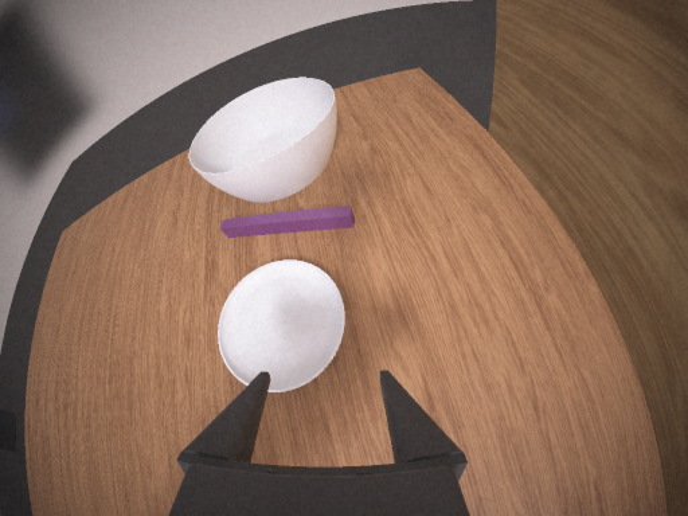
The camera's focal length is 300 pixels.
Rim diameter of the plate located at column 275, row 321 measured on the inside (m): 0.130
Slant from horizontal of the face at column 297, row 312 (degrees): 0
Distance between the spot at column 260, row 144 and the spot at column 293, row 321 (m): 0.309
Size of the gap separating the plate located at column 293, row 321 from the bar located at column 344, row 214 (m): 0.044
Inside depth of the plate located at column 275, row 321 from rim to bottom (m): 0.010
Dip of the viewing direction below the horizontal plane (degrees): 57
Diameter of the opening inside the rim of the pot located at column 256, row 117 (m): 0.205
